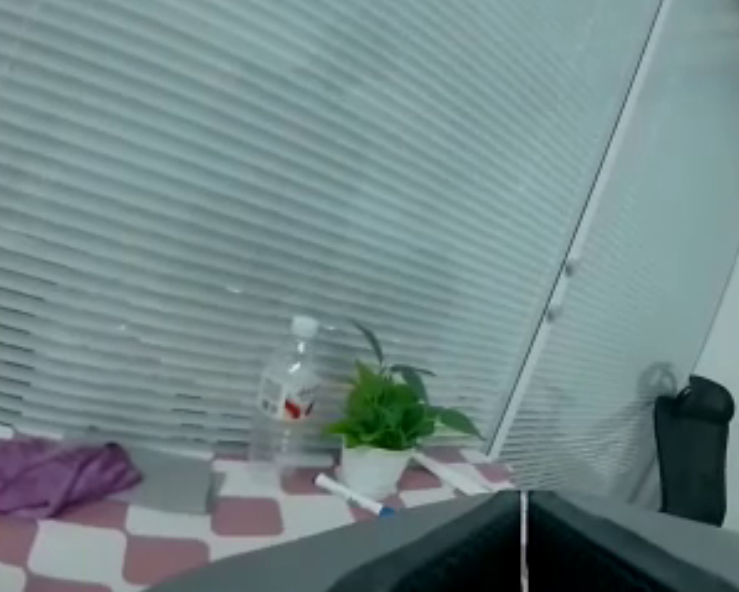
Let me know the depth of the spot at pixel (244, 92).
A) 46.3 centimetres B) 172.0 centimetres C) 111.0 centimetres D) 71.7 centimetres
A
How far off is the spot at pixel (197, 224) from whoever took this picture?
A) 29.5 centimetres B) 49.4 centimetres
B
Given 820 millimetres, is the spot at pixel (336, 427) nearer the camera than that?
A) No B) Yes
B
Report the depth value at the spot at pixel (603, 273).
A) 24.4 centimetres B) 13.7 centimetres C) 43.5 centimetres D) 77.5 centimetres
D
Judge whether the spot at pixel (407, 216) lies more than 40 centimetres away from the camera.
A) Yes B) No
A
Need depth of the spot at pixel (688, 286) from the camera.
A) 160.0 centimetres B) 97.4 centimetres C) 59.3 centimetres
B
